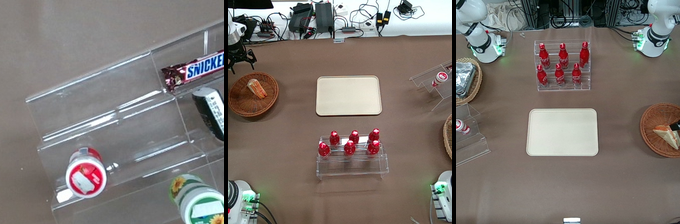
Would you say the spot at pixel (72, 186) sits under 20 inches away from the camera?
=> yes
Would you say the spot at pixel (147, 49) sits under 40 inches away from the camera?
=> yes
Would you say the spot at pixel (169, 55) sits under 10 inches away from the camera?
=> no
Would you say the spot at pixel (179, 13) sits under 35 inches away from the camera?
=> yes
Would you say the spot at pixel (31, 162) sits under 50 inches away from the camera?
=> yes
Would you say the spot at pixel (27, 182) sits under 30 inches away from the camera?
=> yes
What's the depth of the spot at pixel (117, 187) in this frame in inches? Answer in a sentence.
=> The camera is separated from the spot at pixel (117, 187) by 23.0 inches.
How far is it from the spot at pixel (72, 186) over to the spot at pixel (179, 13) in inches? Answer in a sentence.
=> The vector from the spot at pixel (72, 186) to the spot at pixel (179, 13) has a length of 13.5 inches.
